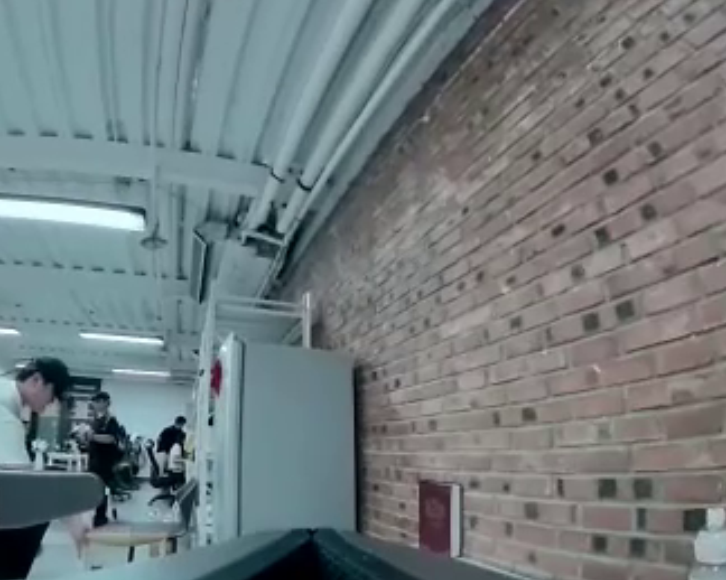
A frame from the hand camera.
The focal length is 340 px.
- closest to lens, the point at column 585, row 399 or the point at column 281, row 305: the point at column 585, row 399
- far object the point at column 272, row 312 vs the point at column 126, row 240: the point at column 126, row 240
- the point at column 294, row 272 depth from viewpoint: 2.74 m
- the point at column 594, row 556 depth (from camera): 0.50 m
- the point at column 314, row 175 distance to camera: 1.84 m
